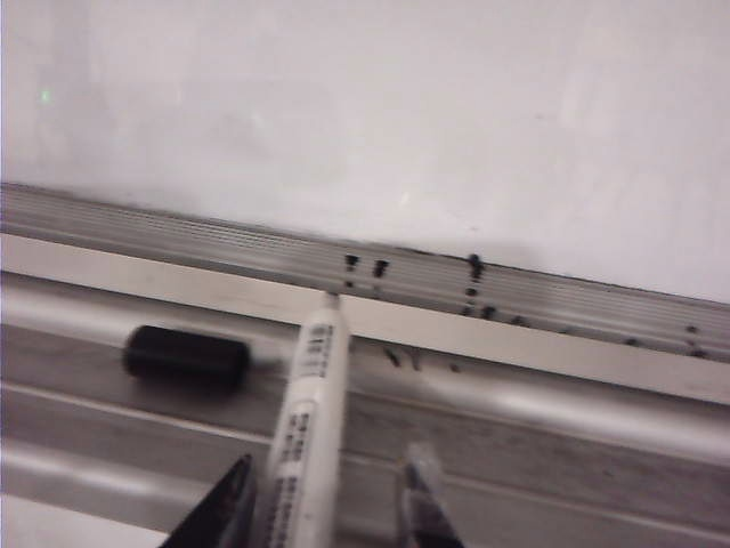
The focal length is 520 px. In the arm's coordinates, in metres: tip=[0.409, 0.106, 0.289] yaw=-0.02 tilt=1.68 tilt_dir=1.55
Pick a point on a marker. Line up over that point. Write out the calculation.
Marker: at (306, 440)
Where the gripper would land: (323, 474)
Offset right in the image ≈ -0.004 m
Offset up in the image ≈ 0.005 m
Image right, in the arm's axes = (cos(yaw), sin(yaw)) = (cos(-0.02), sin(-0.02)) = (1.000, -0.020)
Image up, in the arm's axes = (-sin(yaw), cos(yaw)) = (0.020, 1.000)
Move = offset right * image right + offset up * image up = -0.004 * (1.000, -0.020) + 0.005 * (0.020, 1.000) = (-0.004, 0.005) m
Target = tip + move = (0.409, 0.106) + (-0.004, 0.005) = (0.405, 0.111) m
Length of the move = sqrt((-0.004)^2 + 0.005^2) = 0.006 m
Lined up already (within 0.02 m)? 0.006 < 0.02, so yes
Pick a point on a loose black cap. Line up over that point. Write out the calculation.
Loose black cap: at (187, 354)
Where the gripper would land: (323, 474)
Offset right in the image ≈ -0.045 m
Offset up in the image ≈ 0.054 m
Image right, in the arm's axes = (cos(yaw), sin(yaw)) = (cos(-0.02), sin(-0.02)) = (1.000, -0.020)
Image up, in the arm's axes = (-sin(yaw), cos(yaw)) = (0.020, 1.000)
Move = offset right * image right + offset up * image up = -0.045 * (1.000, -0.020) + 0.054 * (0.020, 1.000) = (-0.044, 0.055) m
Target = tip + move = (0.409, 0.106) + (-0.044, 0.055) = (0.365, 0.161) m
Length of the move = sqrt((-0.044)^2 + 0.055^2) = 0.070 m
Lined up already (within 0.02 m)? 0.070 >= 0.02, so no
